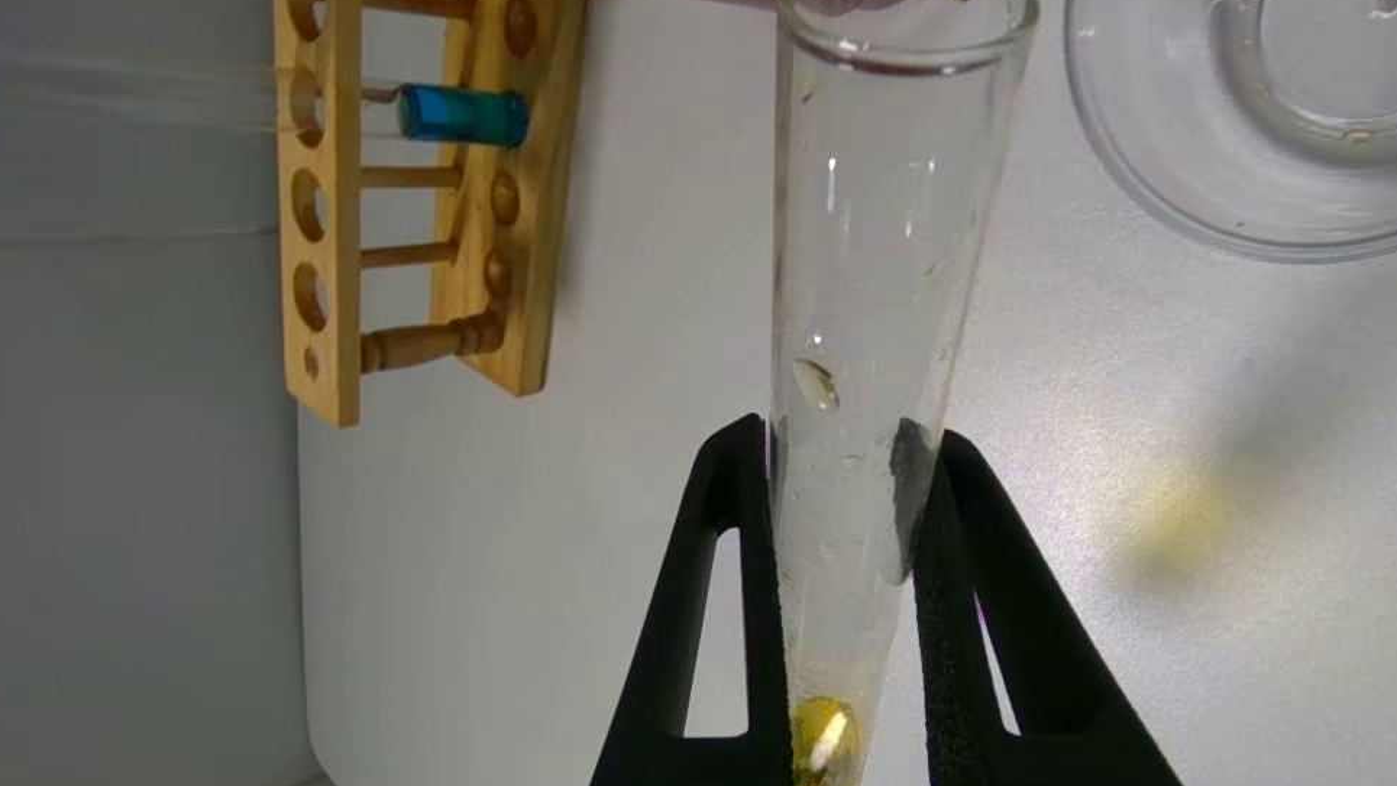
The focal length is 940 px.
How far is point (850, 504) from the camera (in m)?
0.12
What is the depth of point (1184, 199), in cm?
20.6
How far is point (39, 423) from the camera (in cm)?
46.2
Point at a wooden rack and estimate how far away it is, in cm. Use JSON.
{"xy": [477, 280], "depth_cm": 36.9}
